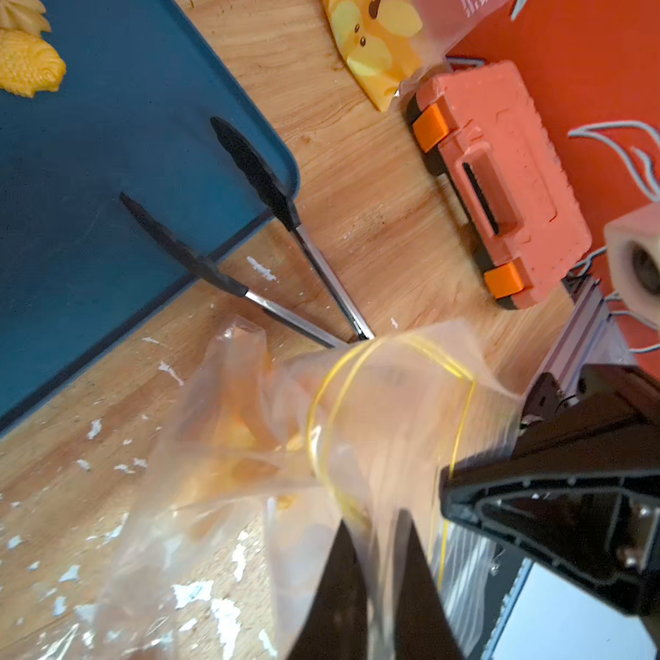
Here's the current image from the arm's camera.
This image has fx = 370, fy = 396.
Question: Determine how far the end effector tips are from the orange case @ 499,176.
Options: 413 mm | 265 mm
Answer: 413 mm

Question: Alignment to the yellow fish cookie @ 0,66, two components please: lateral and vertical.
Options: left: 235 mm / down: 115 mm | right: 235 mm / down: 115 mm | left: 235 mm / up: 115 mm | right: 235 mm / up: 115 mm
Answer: left: 235 mm / up: 115 mm

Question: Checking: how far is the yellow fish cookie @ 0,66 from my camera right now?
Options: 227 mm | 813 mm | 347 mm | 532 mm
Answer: 227 mm

